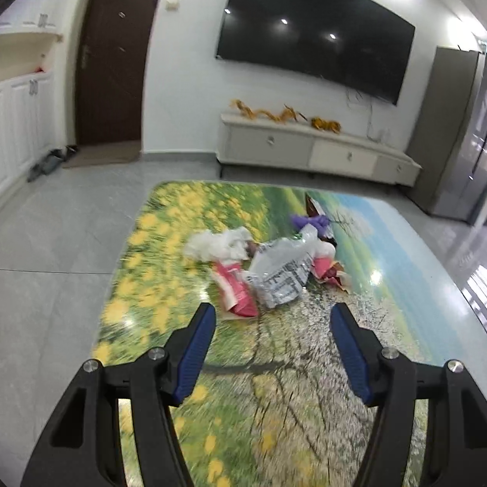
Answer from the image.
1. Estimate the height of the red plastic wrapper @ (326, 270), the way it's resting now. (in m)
0.030 m.
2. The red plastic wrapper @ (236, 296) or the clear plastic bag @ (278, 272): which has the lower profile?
The red plastic wrapper.
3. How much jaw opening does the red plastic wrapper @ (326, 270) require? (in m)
0.031 m.
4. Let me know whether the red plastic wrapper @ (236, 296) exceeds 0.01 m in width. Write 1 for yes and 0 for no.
1
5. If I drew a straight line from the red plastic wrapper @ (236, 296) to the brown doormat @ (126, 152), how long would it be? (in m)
2.131 m.
